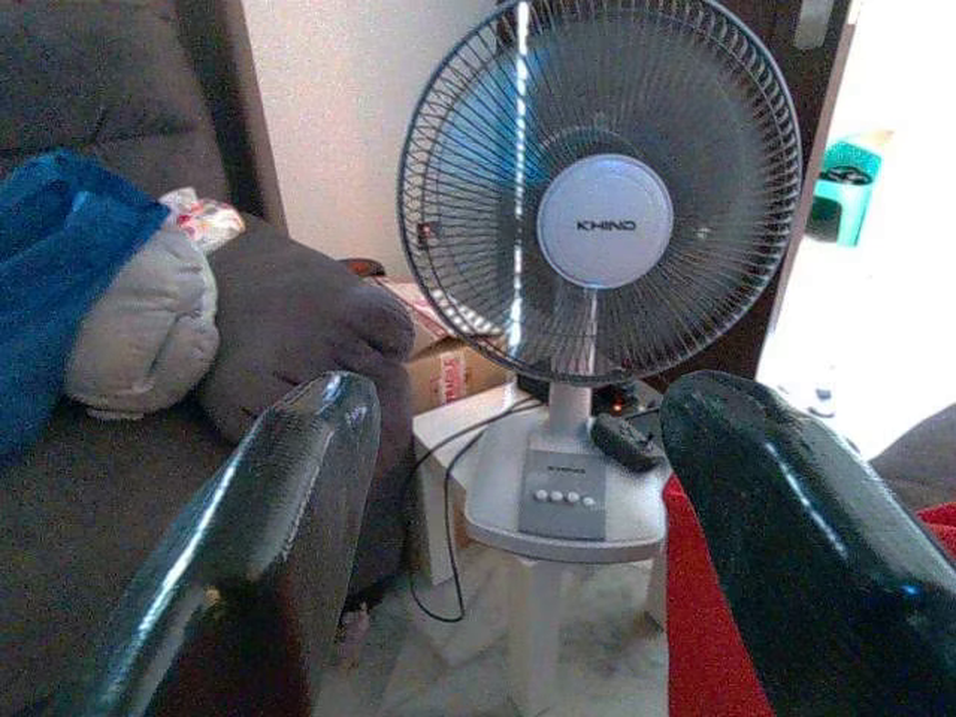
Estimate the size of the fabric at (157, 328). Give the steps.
Physical size ≈ 23.5 cm
Opposite edges: (91, 414), (207, 264)
Apparent size = sqrt((207 - 91)^2 + (414 - 264)^2) = 190 px
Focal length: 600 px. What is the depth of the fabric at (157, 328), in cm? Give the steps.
Depth = focal length * physical size / apparent size = 600 * 23.5 / 190 = 74.2 cm
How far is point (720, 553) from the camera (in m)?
0.09
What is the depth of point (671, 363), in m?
0.57
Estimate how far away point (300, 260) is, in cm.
89.2
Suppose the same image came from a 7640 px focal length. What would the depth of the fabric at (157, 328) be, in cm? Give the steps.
Depth = focal length * physical size / apparent size = 7640 * 23.5 / 190 = 944.9 cm
